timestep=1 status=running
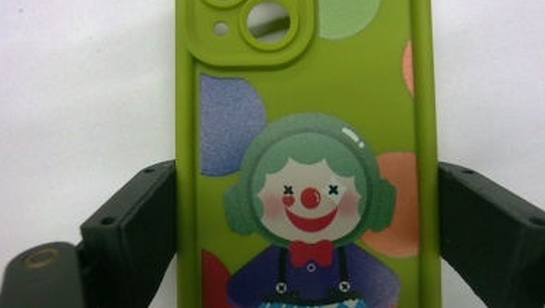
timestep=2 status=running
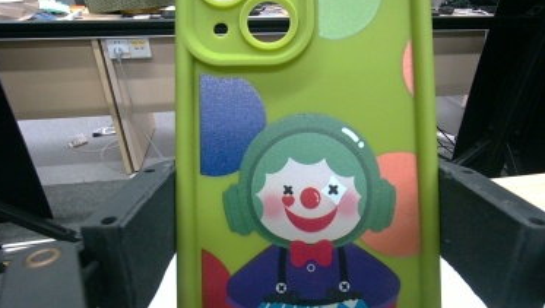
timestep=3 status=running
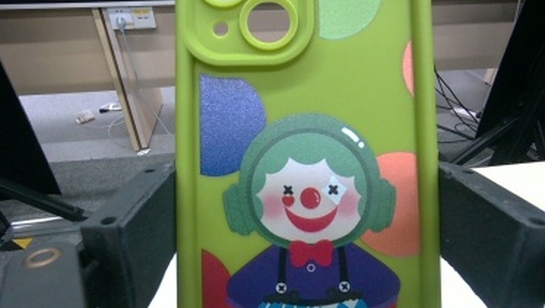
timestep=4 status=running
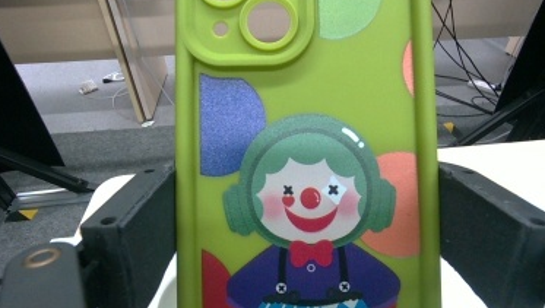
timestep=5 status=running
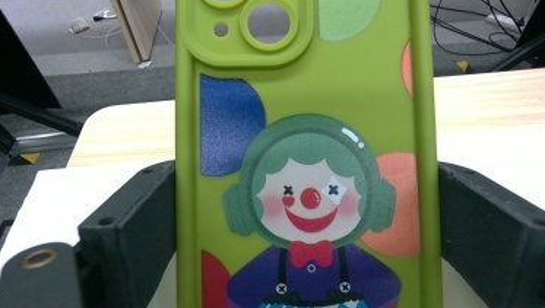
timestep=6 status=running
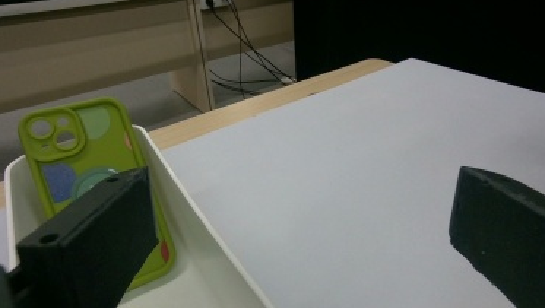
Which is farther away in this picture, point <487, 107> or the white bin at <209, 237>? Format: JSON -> {"result": "point <487, 107>"}
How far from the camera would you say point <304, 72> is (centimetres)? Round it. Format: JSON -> {"result_cm": 157}
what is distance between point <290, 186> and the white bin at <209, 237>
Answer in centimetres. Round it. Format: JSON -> {"result_cm": 18}
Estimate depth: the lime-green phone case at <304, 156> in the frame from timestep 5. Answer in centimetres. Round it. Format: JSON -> {"result_cm": 8}
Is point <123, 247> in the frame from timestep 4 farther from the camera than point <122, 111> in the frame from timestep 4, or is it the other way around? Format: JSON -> {"result": "point <122, 111> in the frame from timestep 4"}
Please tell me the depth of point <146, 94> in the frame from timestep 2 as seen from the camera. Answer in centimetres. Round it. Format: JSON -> {"result_cm": 156}
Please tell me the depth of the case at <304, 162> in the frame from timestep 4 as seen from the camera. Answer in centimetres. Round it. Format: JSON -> {"result_cm": 8}
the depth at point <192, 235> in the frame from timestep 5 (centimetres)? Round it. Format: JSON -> {"result_cm": 8}
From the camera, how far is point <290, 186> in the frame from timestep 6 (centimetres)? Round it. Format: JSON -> {"result_cm": 34}
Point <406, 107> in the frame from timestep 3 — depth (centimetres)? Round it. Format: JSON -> {"result_cm": 8}
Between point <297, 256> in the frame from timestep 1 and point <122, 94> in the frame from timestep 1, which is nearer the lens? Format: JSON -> {"result": "point <297, 256> in the frame from timestep 1"}
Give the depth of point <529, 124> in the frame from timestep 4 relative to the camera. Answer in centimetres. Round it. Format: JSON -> {"result_cm": 120}
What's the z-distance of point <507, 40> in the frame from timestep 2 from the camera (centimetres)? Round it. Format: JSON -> {"result_cm": 116}
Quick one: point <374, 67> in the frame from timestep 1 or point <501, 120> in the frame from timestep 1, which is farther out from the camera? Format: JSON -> {"result": "point <501, 120> in the frame from timestep 1"}
